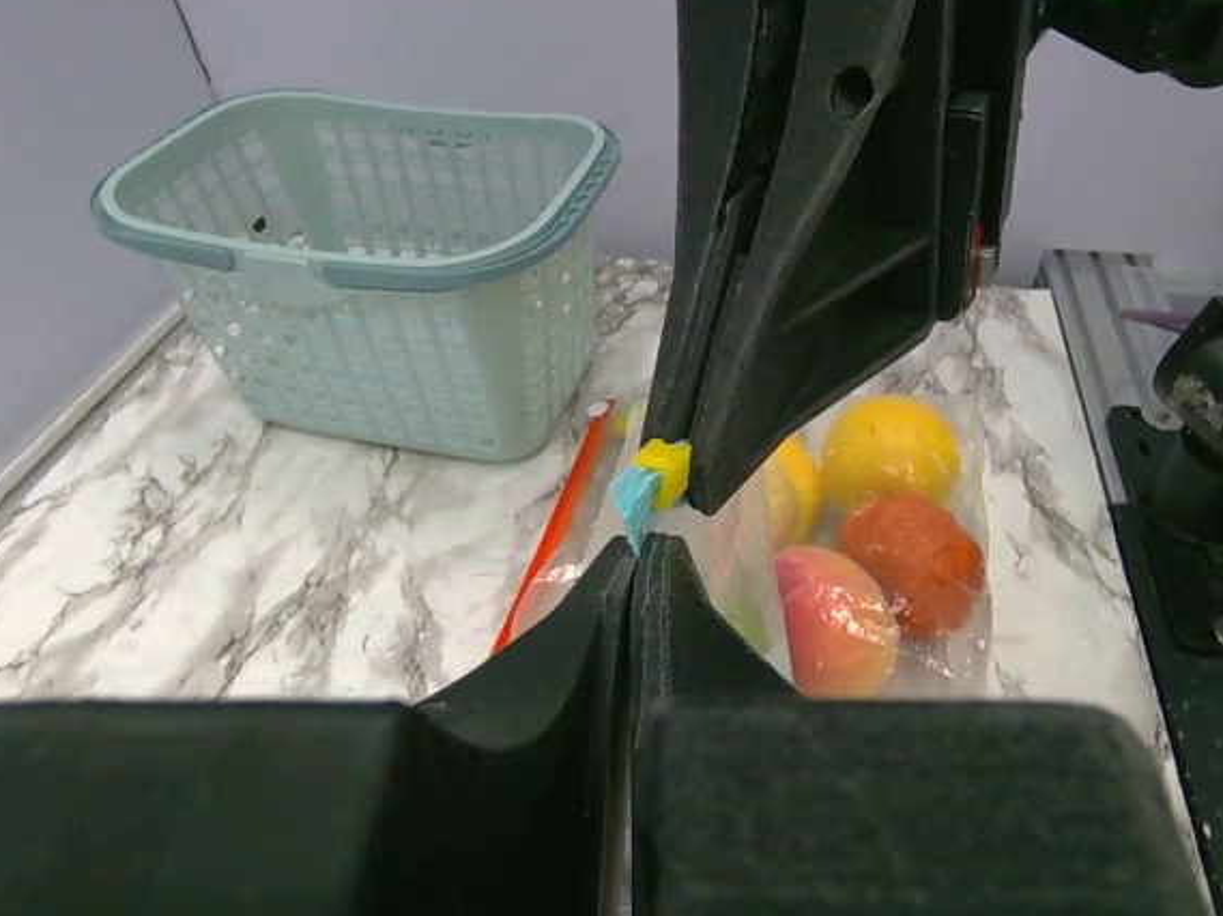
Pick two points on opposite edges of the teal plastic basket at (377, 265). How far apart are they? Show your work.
True size ≈ 23.4 cm
Edge pixels: (323, 430), (365, 102)
Size in pixels = √((365 - 323)² + (430 - 102)²) = 331 px
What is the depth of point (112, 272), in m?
0.661
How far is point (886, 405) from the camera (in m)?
0.493
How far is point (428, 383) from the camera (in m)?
0.509
